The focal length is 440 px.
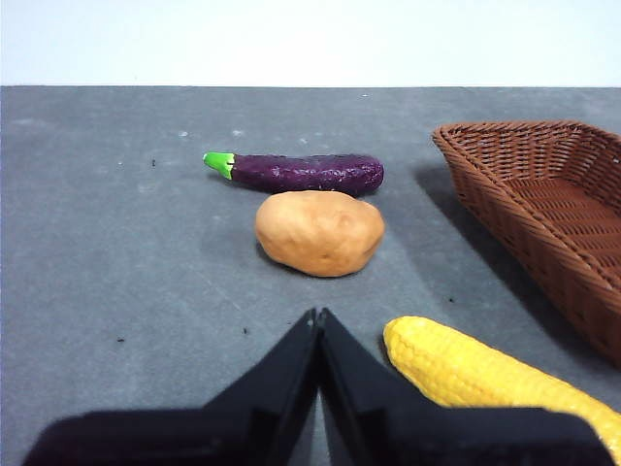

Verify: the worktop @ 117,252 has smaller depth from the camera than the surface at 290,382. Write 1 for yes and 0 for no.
0
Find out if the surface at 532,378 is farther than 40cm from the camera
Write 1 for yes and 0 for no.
0
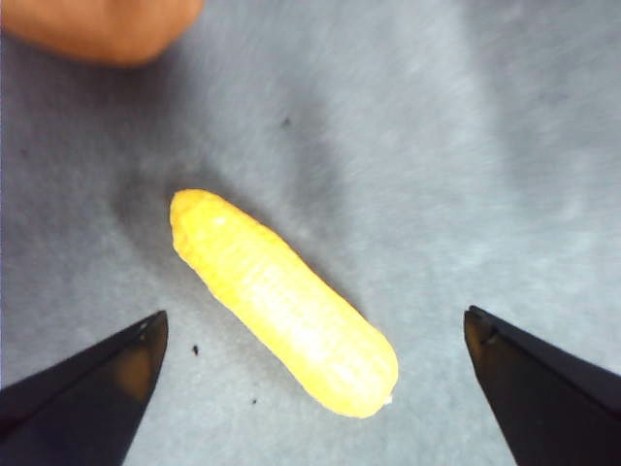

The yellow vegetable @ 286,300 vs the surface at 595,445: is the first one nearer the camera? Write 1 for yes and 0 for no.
0
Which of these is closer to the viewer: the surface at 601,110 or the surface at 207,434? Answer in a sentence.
Between the surface at 601,110 and the surface at 207,434, the one more in the foreground is the surface at 207,434.
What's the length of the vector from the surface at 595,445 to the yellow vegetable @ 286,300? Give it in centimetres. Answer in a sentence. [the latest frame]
The actual distance between the surface at 595,445 and the yellow vegetable @ 286,300 is close to 12.3cm.
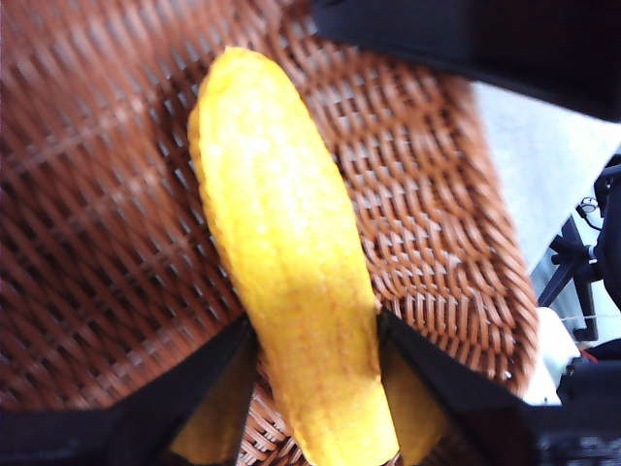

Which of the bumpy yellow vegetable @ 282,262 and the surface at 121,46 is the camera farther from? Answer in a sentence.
In terms of distance to the camera, between the bumpy yellow vegetable @ 282,262 and the surface at 121,46 the larger belongs to the surface at 121,46.
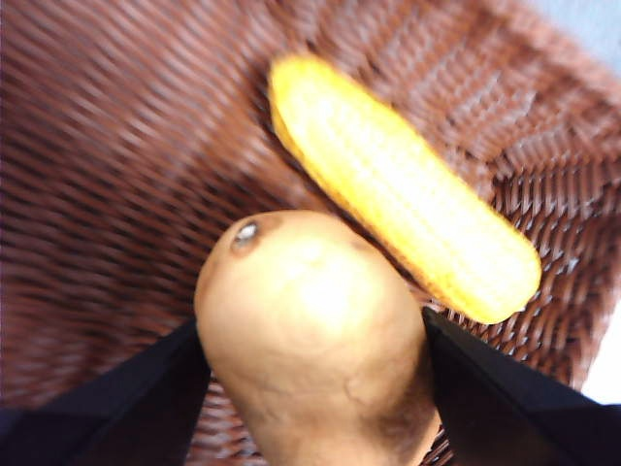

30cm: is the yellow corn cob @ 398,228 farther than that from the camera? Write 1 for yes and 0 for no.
0
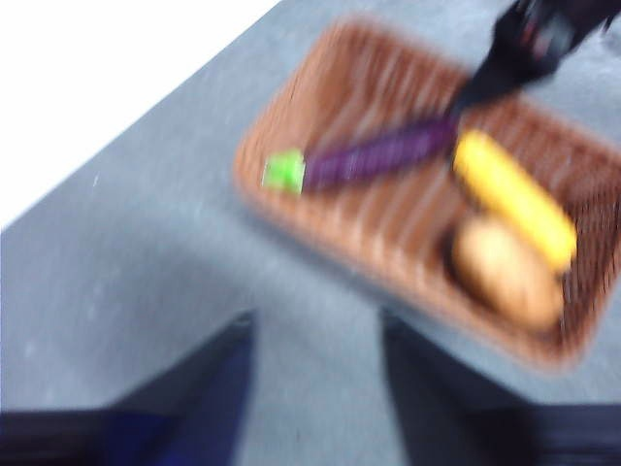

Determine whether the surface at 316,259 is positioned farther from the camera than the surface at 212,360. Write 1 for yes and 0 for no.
1
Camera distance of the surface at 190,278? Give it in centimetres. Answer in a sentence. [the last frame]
Relative to the camera, the surface at 190,278 sits at a depth of 57.4cm.
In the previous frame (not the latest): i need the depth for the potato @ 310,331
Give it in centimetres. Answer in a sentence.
The range from the camera to the potato @ 310,331 is 8.9cm.
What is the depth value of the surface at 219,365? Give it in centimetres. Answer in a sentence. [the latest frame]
Along the camera's viewing axis, the surface at 219,365 is 8.6cm out.
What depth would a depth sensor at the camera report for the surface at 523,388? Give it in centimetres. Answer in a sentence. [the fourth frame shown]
The distance between the lens and the surface at 523,388 is 8.5cm.
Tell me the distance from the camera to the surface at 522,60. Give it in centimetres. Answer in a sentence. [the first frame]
The surface at 522,60 lies at roughly 82.8cm from the camera.
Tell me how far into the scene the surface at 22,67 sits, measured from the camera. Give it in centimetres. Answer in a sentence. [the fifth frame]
The camera sees the surface at 22,67 at a depth of 56.5cm.
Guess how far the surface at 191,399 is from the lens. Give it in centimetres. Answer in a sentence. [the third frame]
Looking through the camera, the surface at 191,399 is about 8.2cm away.
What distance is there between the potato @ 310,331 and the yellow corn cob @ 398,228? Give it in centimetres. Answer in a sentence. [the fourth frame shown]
The actual distance between the potato @ 310,331 and the yellow corn cob @ 398,228 is close to 8.7cm.
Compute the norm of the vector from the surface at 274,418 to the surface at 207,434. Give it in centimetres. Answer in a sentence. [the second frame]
The surface at 274,418 and the surface at 207,434 are 3.3cm apart.
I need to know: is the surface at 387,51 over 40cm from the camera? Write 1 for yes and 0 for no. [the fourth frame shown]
0
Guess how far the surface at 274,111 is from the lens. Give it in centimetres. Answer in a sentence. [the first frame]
The image puts the surface at 274,111 at a depth of 63.1cm.
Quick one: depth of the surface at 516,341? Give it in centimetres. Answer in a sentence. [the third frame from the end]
From where the picture was taken, the surface at 516,341 is about 18.5cm away.
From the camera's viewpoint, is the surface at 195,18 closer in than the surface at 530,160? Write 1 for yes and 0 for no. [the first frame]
0
